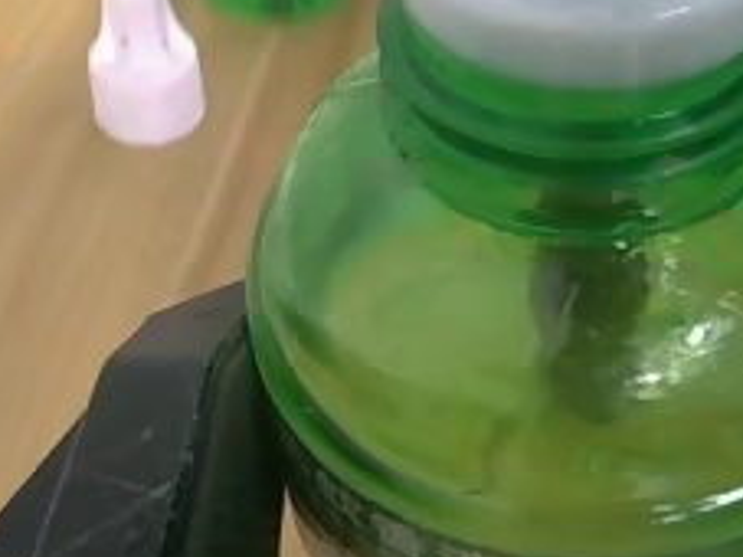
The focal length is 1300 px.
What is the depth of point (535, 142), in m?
0.067
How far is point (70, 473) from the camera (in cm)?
7.0
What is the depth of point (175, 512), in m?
0.067
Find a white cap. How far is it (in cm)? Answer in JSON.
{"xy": [145, 57], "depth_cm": 30.5}
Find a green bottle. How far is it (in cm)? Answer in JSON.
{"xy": [571, 375], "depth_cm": 7.1}
